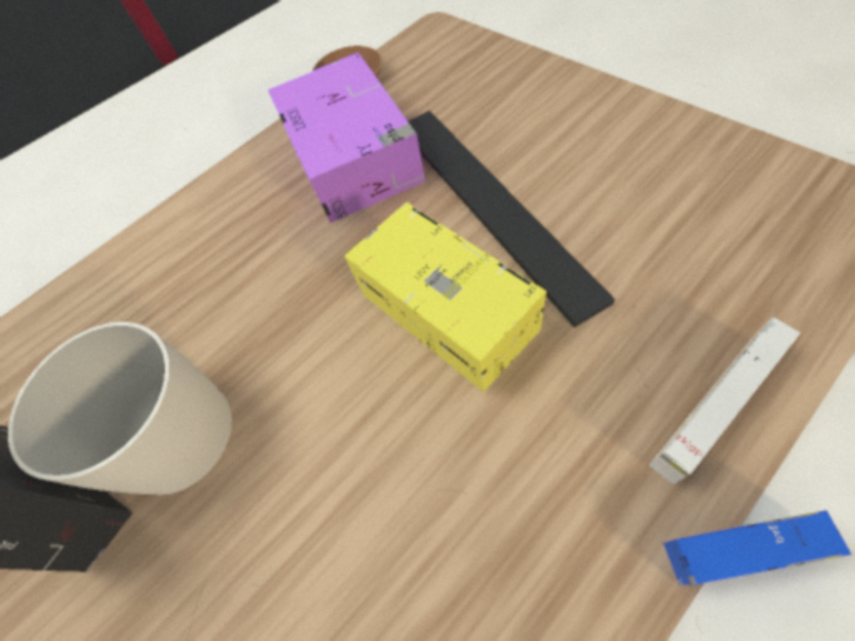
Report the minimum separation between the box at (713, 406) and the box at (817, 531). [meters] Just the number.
0.023
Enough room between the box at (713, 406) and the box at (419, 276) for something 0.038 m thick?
yes
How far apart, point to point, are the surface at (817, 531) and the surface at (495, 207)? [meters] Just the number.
0.232
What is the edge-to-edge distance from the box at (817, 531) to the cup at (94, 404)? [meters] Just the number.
0.223
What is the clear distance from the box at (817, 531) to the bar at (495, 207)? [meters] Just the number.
0.114
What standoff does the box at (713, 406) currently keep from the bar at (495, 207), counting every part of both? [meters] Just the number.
0.065
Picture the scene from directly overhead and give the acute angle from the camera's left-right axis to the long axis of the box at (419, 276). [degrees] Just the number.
44
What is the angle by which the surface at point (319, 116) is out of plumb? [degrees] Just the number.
90
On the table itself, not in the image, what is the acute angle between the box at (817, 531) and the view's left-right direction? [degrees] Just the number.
9
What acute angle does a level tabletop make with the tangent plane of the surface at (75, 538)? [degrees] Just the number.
90
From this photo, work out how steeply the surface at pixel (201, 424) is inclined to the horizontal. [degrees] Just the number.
85
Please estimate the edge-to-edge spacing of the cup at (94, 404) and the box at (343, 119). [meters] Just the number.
0.131
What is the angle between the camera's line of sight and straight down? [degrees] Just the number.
31
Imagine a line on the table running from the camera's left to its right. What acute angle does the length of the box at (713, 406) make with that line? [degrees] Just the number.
44
